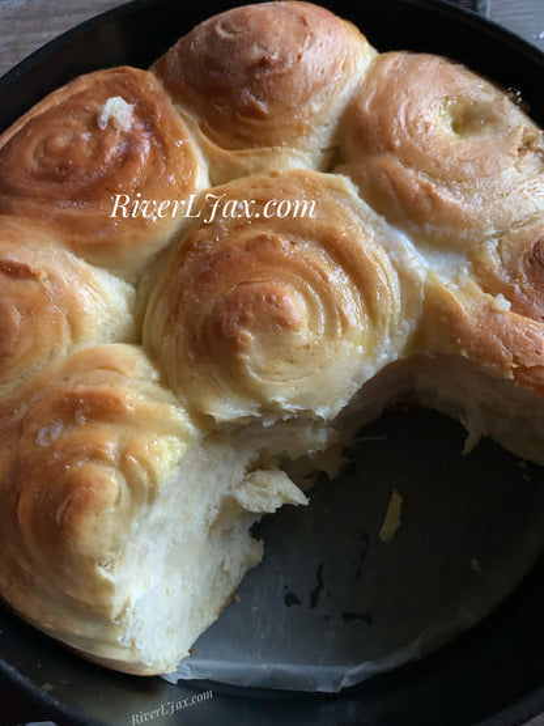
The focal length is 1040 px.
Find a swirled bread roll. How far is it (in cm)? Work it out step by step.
Position in the image: (280, 301)
Edge pixels: (165, 372), (390, 230)
Size in pixels = √((390 - 165)² + (372 - 230)²) = 266 px
True size ≈ 8.8 cm
Distance = focal length · true size / size in pixels = 1040 · 8.8 / 266 = 34.4 cm
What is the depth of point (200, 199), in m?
0.363
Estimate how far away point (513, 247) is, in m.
0.345
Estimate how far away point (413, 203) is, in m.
0.346
